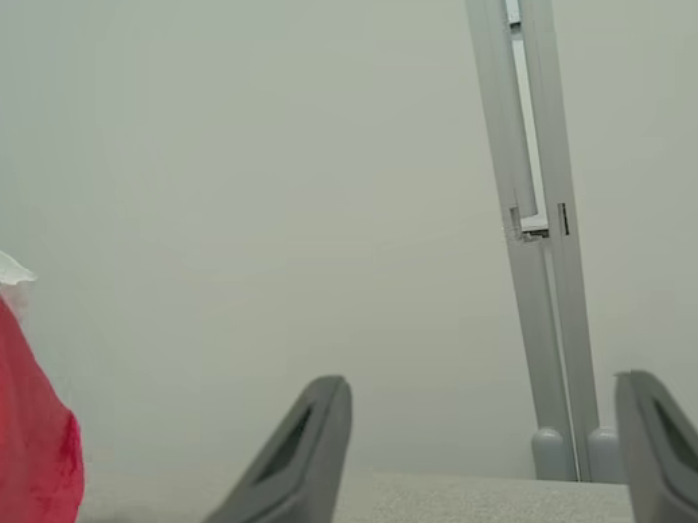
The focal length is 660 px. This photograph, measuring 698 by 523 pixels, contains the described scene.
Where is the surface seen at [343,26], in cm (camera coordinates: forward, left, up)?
(74.5, 0.1, 24.8)

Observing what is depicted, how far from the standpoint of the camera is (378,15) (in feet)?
2.370

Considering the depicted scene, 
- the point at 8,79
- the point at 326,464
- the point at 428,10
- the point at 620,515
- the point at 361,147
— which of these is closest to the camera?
the point at 326,464

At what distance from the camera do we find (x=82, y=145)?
3.177ft

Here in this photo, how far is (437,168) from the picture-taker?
0.732 m

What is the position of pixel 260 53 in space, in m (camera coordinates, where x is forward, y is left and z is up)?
(0.801, 0.094, 0.231)

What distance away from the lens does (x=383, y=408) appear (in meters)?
0.848

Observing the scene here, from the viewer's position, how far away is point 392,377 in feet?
2.721

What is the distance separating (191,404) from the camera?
1011 millimetres

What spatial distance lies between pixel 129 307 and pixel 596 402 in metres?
0.669

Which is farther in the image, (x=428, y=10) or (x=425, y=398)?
(x=425, y=398)

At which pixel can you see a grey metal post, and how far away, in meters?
(541, 304), 0.712 meters

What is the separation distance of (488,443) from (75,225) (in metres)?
0.656

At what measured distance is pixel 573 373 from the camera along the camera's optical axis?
2.344 ft

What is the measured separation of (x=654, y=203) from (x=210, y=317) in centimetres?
59.8

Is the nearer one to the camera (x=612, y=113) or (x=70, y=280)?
(x=612, y=113)

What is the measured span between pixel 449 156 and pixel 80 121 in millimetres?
518

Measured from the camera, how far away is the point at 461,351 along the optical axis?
0.773m
